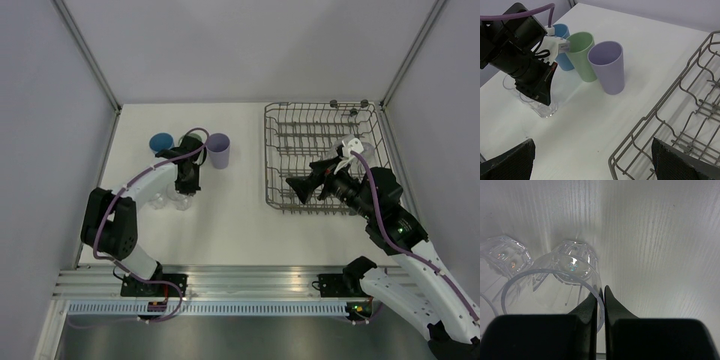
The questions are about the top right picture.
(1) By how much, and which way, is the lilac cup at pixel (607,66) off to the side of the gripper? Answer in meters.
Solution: right by 0.033
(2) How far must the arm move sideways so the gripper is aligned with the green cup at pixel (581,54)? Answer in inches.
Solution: left by 1.2
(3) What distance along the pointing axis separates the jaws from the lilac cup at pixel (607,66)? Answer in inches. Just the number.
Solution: 12.0
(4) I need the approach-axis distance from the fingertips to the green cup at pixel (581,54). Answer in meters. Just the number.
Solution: 0.373
